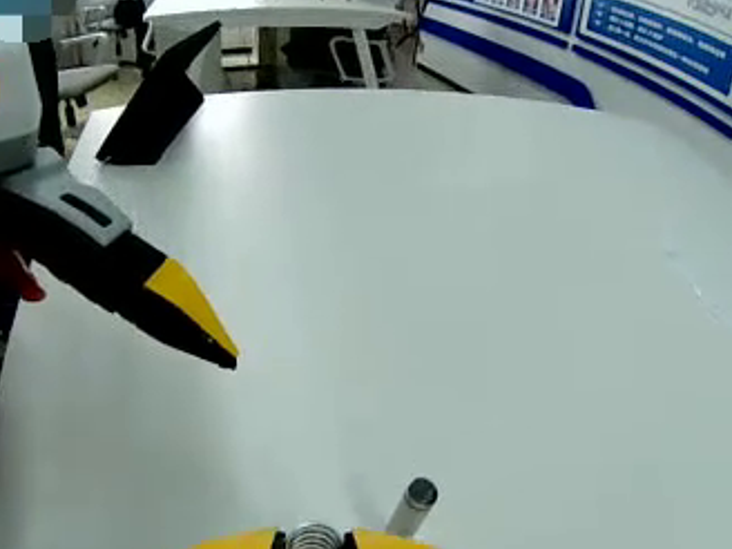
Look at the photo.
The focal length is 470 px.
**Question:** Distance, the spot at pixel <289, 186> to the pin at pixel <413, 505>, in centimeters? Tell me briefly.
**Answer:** Best guess: 33.1cm.

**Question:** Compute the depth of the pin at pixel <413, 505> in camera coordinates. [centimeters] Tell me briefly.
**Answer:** Estimated at 14.4cm.

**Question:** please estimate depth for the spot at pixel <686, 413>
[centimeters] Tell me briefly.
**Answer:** Approximately 26.3cm.

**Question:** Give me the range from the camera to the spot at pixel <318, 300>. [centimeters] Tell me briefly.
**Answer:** 30.5cm or so.

